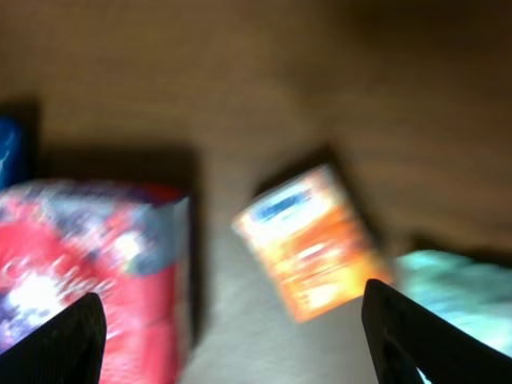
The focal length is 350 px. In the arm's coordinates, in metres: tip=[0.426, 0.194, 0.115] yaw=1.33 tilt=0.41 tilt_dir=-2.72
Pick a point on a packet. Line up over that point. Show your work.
Packet: at (301, 228)
Where the gripper would land: (269, 236)
Offset right in the picture ~ 0.017 m
Offset up in the picture ~ 0.005 m
Picture right, in the arm's axes = (cos(yaw), sin(yaw)) = (cos(1.33), sin(1.33)) = (0.238, 0.971)
Picture up, in the arm's axes = (-sin(yaw), cos(yaw)) = (-0.971, 0.238)
Move = offset right * picture right + offset up * picture up = 0.017 * (0.238, 0.971) + 0.005 * (-0.971, 0.238) = (-0.001, 0.018) m
New position = tip + move = (0.426, 0.194) + (-0.001, 0.018) = (0.425, 0.212) m
Distance to move = sqrt((-0.001)**2 + 0.018**2) = 0.018 m
Already lined up (within 0.02 m)? 0.018 < 0.02, so yes
